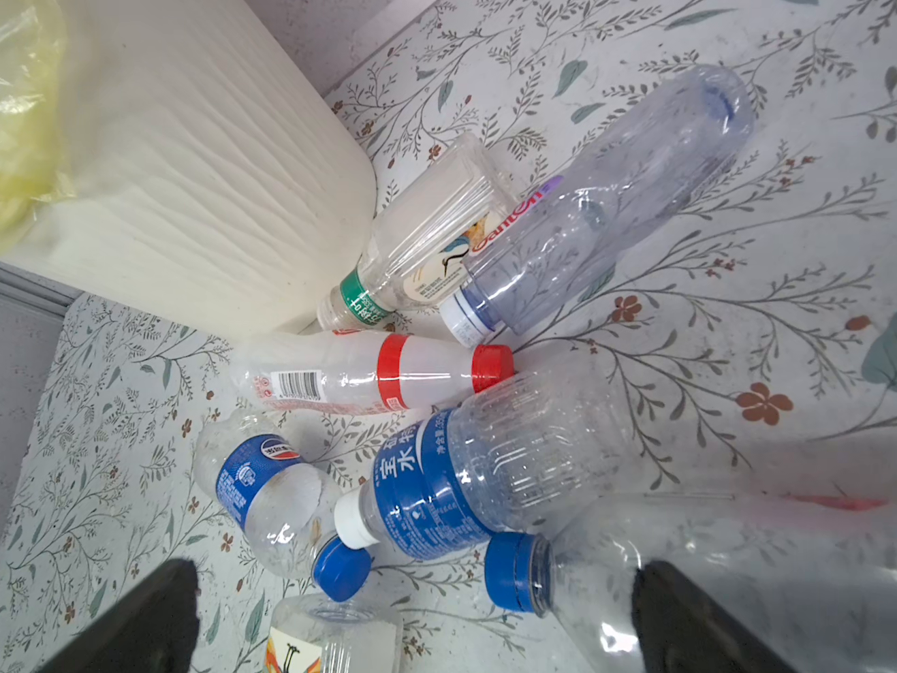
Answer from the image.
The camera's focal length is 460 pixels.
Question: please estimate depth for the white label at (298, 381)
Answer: 30.2 centimetres

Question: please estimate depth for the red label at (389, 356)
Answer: 27.8 centimetres

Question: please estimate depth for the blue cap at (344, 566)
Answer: 25.7 centimetres

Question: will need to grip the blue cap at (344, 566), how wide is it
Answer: 3.2 centimetres

